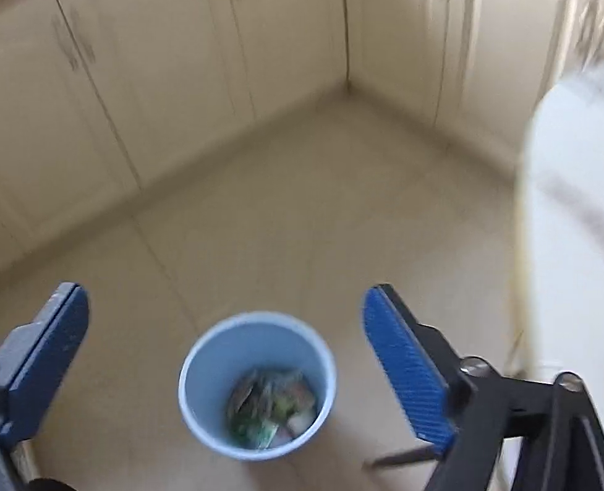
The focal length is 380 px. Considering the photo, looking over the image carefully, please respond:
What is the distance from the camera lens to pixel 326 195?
110.8 cm

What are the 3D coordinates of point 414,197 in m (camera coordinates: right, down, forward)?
(0.330, -0.128, 1.076)

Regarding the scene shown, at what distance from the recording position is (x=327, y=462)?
70.3 cm

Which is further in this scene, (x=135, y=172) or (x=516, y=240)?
(x=135, y=172)

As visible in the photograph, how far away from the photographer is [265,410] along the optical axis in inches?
28.34

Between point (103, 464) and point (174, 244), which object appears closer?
point (103, 464)

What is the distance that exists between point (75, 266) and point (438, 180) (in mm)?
1111

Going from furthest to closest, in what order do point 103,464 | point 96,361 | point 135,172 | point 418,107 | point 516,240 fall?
1. point 418,107
2. point 135,172
3. point 96,361
4. point 103,464
5. point 516,240

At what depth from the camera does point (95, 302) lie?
36.09 inches

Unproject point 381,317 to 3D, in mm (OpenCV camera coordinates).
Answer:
(22, 20, 103)

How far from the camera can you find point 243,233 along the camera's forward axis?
104.7 centimetres

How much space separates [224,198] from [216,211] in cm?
5.3

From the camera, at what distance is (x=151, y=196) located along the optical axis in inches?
43.71

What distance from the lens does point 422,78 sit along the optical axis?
104.6 centimetres

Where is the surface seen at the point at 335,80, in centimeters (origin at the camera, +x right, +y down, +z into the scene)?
(13.8, -58.8, 130.1)

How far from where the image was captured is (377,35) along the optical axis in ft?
3.503

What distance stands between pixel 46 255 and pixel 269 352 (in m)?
0.752

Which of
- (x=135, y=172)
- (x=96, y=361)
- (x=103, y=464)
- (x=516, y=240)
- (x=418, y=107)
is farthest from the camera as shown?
(x=418, y=107)

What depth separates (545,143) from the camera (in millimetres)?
200

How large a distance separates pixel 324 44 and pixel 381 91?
0.825ft

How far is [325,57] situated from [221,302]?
87.0 cm
